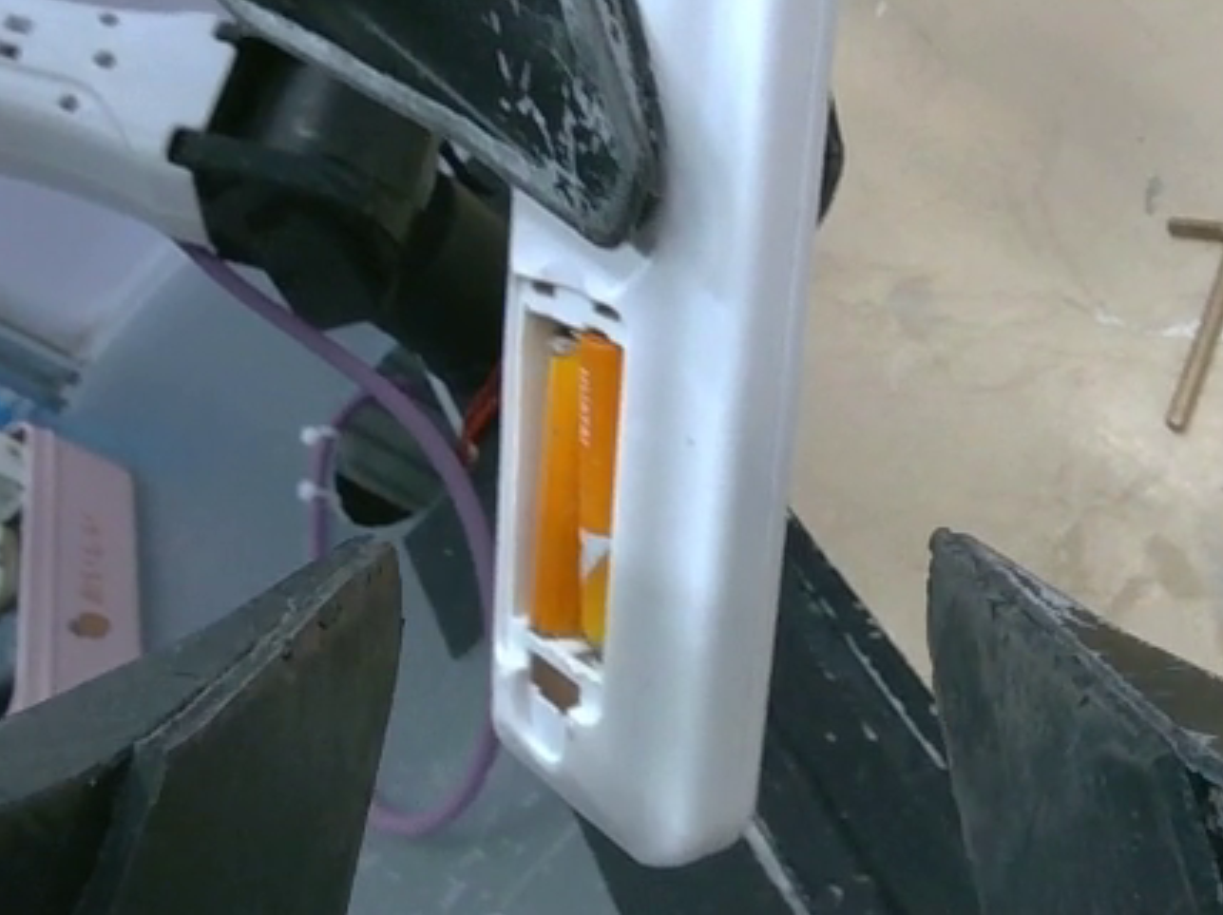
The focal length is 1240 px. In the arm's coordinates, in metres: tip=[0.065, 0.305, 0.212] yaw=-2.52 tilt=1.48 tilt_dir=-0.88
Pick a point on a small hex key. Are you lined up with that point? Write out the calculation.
Small hex key: at (1215, 232)
Going straight down, the gripper lands at: (685, 586)
Offset right in the picture ≈ 0.052 m
Offset up in the picture ≈ 0.161 m
Picture right, in the arm's axes = (cos(yaw), sin(yaw)) = (cos(-2.52), sin(-2.52)) = (-0.813, -0.582)
Picture up, in the arm's axes = (-sin(yaw), cos(yaw)) = (0.582, -0.813)
Move = offset right · picture right + offset up · picture up = 0.052 · (-0.813, -0.582) + 0.161 · (0.582, -0.813) = (0.051, -0.161) m
Target = tip + move = (0.065, 0.305) + (0.051, -0.161) = (0.116, 0.144) m
Length of the move = √(0.051² + (-0.161)²) = 0.169 m
Lined up (within 0.02 m)? 0.169 ≥ 0.02, so no
